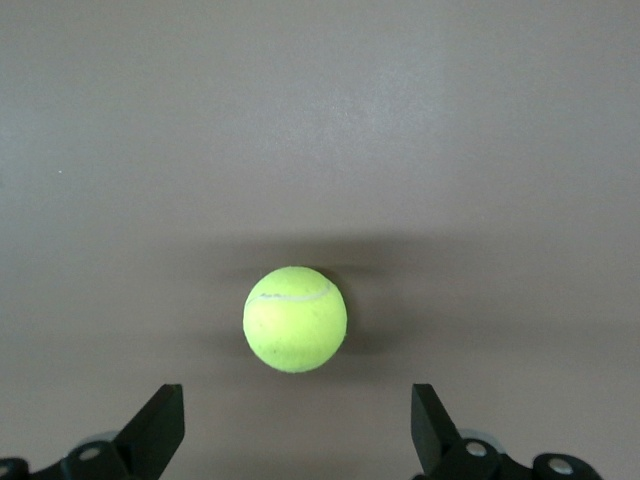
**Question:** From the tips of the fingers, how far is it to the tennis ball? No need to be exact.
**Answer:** About 0.08 m

